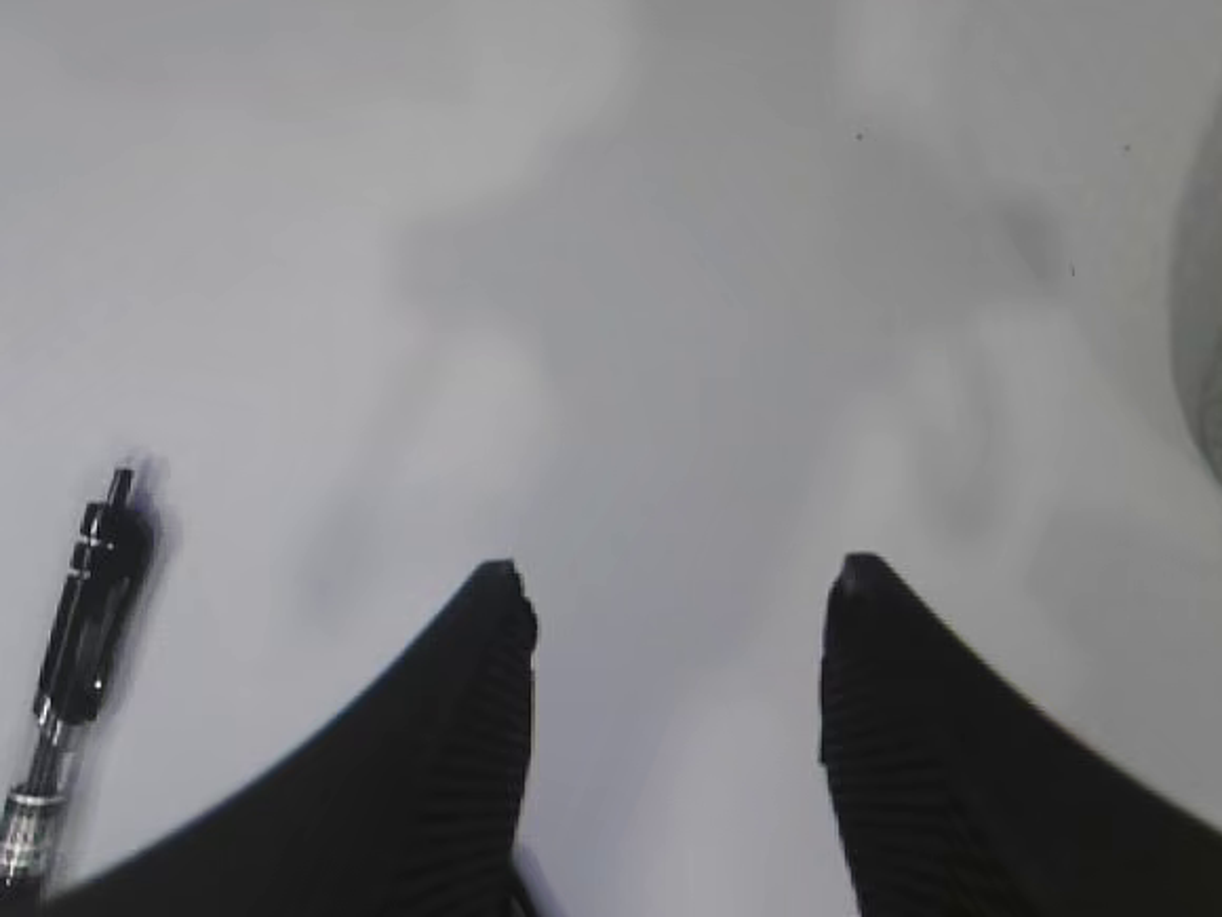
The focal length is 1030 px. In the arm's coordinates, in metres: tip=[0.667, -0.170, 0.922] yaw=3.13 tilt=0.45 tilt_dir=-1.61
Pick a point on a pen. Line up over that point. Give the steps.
Pen: at (110, 559)
Going straight down, the gripper lands at: (651, 485)
Offset right in the image: about -0.124 m
Offset up in the image: about -0.014 m
Image right, in the arm's axes = (cos(yaw), sin(yaw)) = (cos(3.13), sin(3.13)) = (-1.000, 0.012)
Image up, in the arm's axes = (-sin(yaw), cos(yaw)) = (-0.012, -1.000)
Move = offset right * image right + offset up * image up = -0.124 * (-1.000, 0.012) + (-0.014) * (-0.012, -1.000) = (0.124, 0.013) m
Goal = tip + move = (0.667, -0.170) + (0.124, 0.013) = (0.791, -0.157) m
Length of the move = sqrt(0.124^2 + 0.013^2) = 0.125 m
Lined up to begin with (within 0.02 m)? 0.125 >= 0.02, so no
